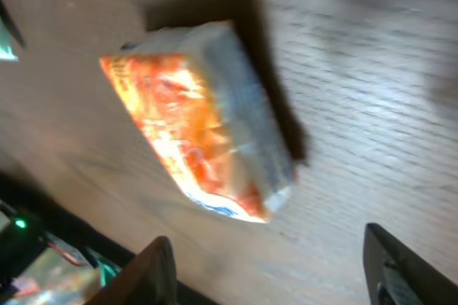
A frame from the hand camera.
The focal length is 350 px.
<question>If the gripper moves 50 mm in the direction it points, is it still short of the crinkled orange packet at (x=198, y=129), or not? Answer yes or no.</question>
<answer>No</answer>
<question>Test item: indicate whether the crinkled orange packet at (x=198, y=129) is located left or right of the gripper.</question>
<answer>It's left for the crinkled orange packet at (x=198, y=129).</answer>
